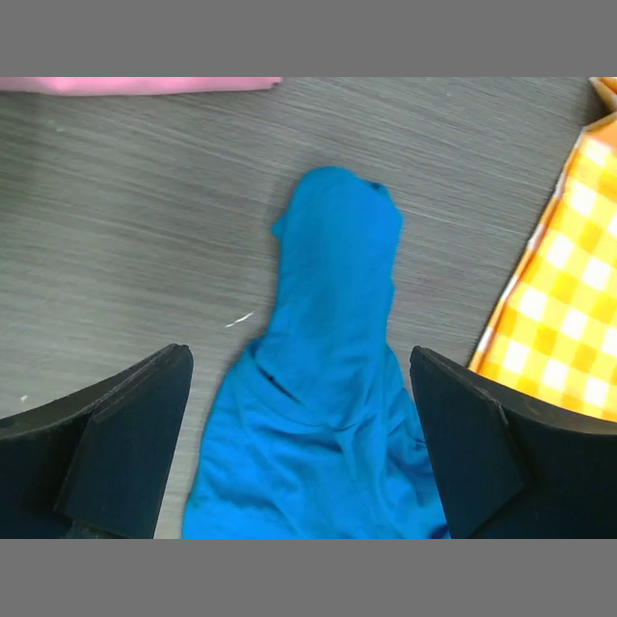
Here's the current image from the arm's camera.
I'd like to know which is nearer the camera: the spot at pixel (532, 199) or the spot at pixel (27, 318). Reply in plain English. That would be the spot at pixel (27, 318).
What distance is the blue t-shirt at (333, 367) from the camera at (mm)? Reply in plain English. I'd estimate 273 mm.
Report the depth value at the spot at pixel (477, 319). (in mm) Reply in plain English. Around 329 mm.
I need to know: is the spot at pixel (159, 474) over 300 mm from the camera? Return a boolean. False
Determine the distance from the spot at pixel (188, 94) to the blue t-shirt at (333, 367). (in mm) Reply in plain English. approx 218 mm
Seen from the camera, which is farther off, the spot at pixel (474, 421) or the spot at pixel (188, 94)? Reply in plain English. The spot at pixel (188, 94) is deeper.
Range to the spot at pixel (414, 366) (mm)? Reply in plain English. I'd say 149 mm.
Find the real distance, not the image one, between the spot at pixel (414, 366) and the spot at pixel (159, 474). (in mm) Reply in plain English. Approximately 98 mm.
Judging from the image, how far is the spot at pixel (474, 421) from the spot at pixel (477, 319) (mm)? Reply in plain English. roughly 258 mm
